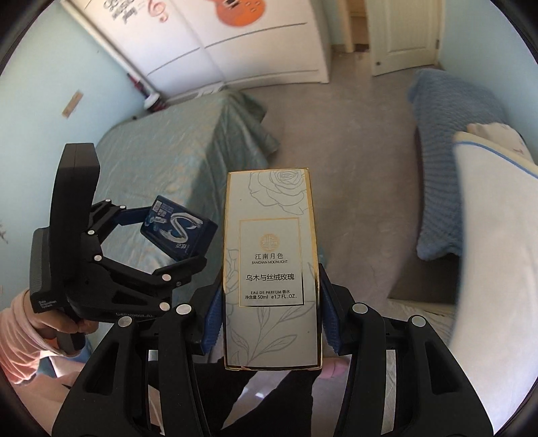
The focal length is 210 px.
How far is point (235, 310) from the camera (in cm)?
9.4
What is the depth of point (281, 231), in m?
0.107
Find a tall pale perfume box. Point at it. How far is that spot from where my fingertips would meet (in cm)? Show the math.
Where the fingertips would meet: at (272, 275), depth ≈ 12.9 cm
Tall pale perfume box: at (270, 269), depth ≈ 10.0 cm
Ahead = object depth - fingertip depth = 10.0 - 12.9 = -2.9 cm
Right of the fingertips ≈ -0.1 cm
Down from the fingertips ≈ -1.2 cm
Distance = √(ahead² + right² + down²) = √((-2.9)² + (-0.1)² + (-1.2)²) = 3.1 cm
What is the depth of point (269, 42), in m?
0.942
